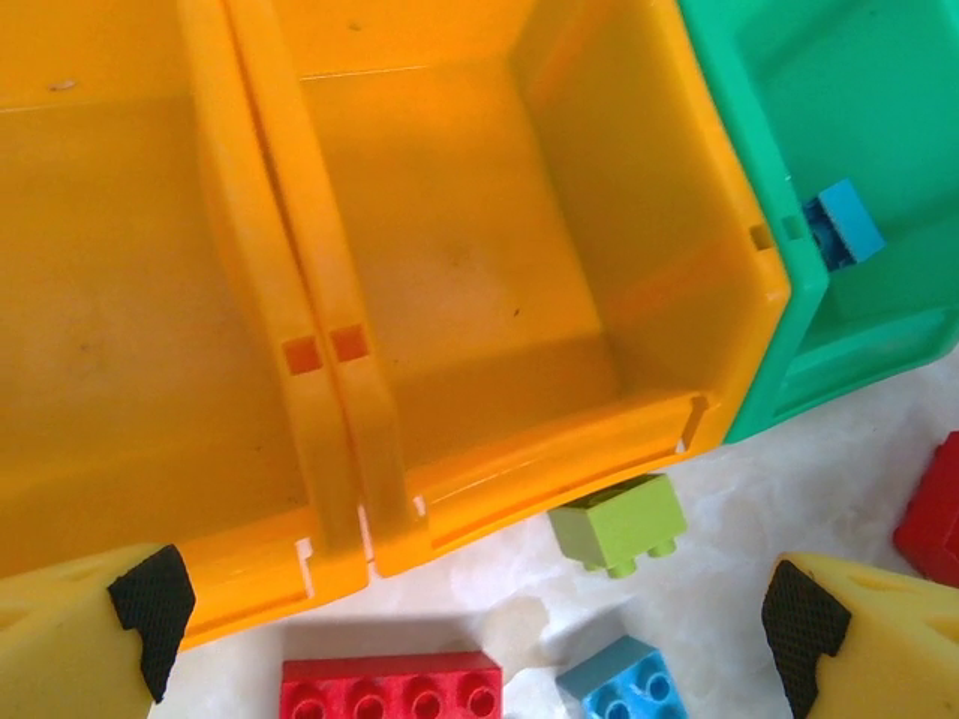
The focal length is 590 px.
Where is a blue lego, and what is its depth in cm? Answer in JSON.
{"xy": [628, 682], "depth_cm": 18.5}
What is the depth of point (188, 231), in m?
0.189
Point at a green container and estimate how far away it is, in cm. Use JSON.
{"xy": [883, 113], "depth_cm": 22.7}
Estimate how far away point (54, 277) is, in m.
0.176
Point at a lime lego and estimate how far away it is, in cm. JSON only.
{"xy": [618, 522], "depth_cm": 18.2}
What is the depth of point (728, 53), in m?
0.165
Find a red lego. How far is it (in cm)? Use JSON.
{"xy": [393, 688], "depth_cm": 16.5}
